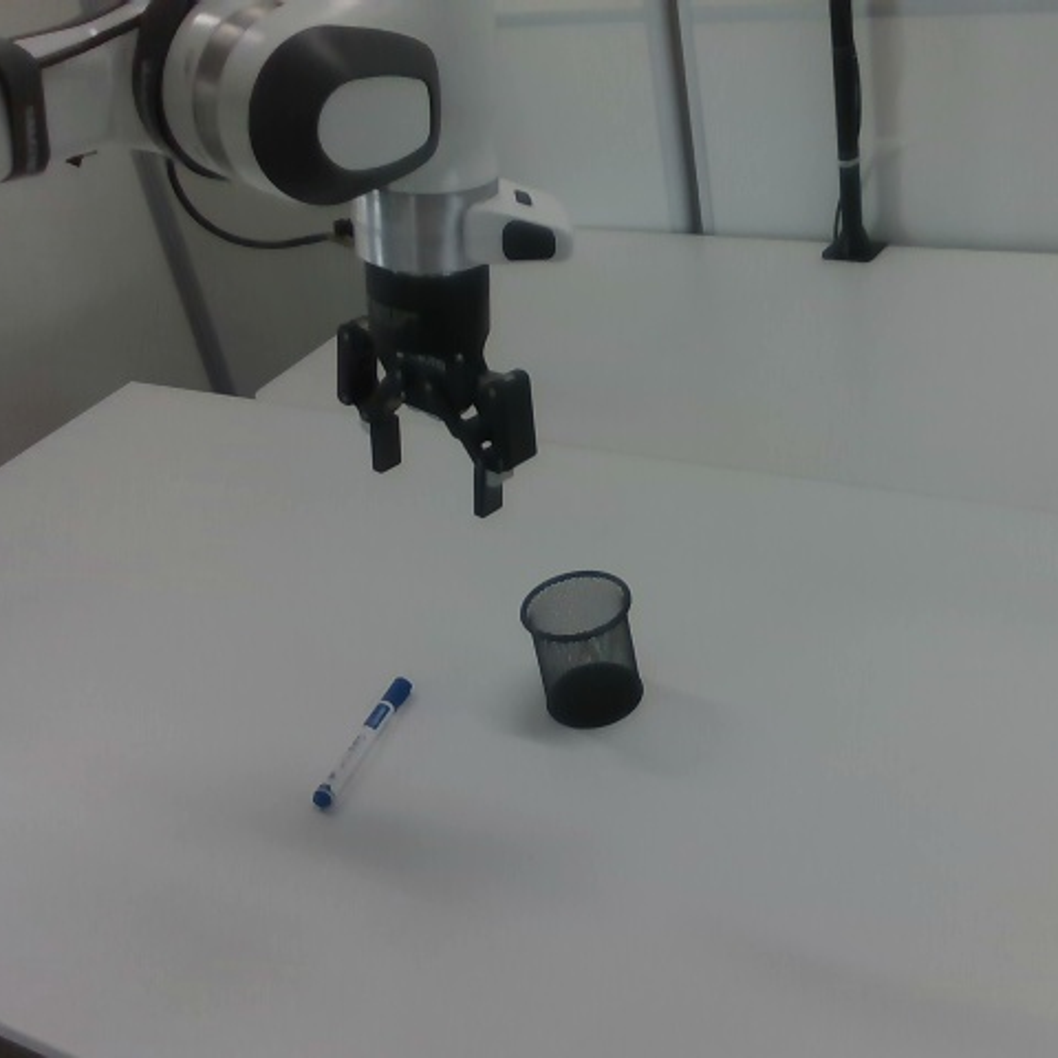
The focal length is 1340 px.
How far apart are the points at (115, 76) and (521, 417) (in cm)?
29.2
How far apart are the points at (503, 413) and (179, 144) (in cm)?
23.5
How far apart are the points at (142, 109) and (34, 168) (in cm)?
6.5
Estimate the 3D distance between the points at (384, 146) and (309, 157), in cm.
4.2
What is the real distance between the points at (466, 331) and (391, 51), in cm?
18.2
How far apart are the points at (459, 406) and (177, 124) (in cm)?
23.6
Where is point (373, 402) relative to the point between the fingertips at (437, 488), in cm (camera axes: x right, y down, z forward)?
-3.9, -5.6, -1.8
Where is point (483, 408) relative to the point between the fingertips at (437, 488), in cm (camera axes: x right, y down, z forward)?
3.7, -5.0, -4.2
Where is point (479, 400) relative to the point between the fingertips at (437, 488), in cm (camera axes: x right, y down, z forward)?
3.4, -5.5, -4.2
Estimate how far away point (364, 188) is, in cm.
70.6
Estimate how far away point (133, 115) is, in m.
0.710
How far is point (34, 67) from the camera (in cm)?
66.0
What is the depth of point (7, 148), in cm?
65.6
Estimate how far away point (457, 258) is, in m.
0.780
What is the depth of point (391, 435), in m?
0.913
